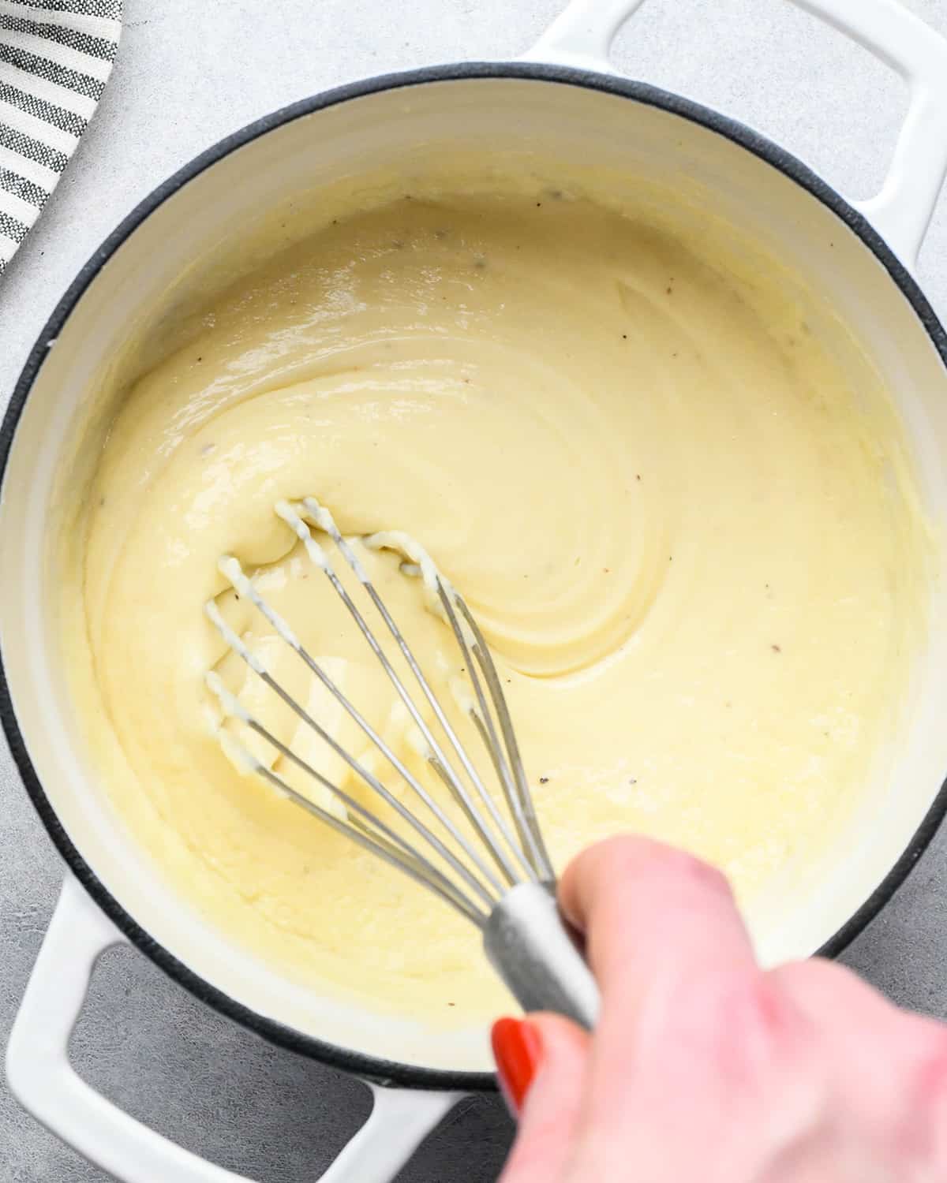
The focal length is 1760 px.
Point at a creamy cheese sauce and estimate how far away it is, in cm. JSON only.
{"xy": [549, 520], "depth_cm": 52.6}
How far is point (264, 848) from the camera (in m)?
0.51
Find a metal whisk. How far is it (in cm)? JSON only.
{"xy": [489, 837], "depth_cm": 43.5}
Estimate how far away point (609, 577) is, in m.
0.53
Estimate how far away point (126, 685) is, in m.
0.50
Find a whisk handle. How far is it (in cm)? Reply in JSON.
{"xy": [540, 955], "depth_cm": 36.3}
